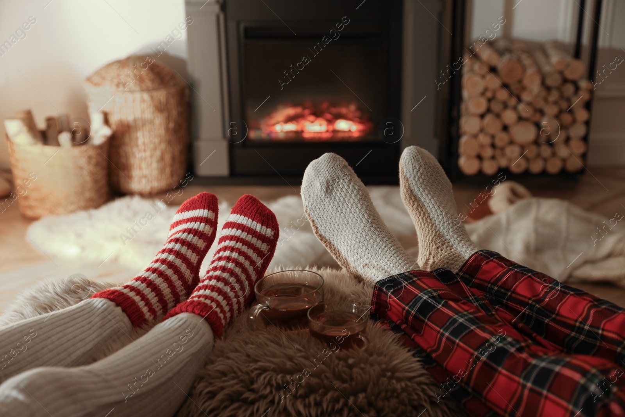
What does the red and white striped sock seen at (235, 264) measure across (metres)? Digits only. 0.08
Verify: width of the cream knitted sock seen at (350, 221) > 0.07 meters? yes
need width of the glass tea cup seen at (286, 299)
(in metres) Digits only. 0.10
